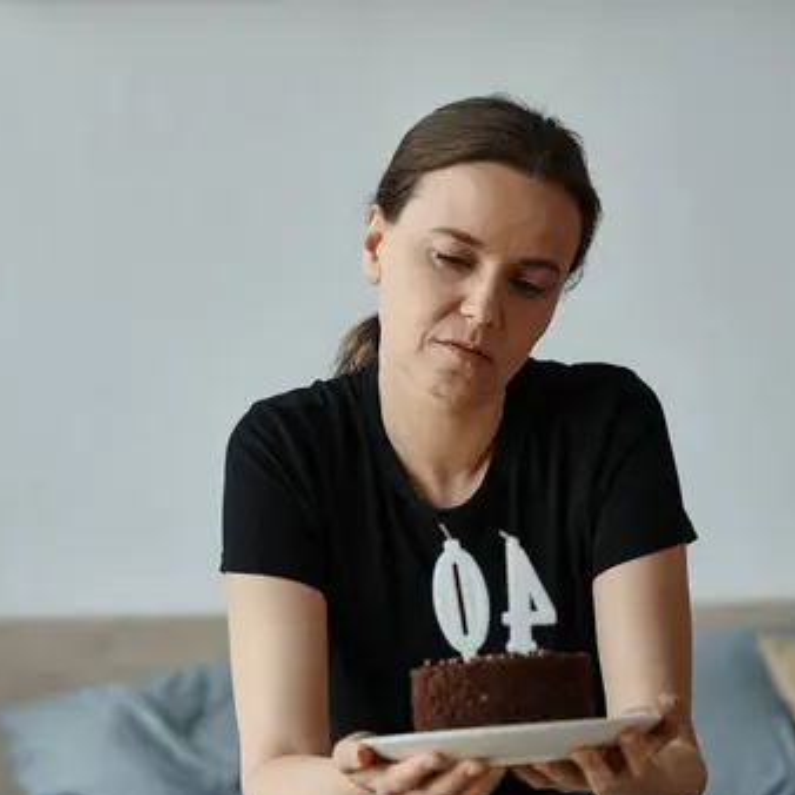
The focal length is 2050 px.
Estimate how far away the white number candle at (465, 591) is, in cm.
178.8
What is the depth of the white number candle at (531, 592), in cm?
179.0
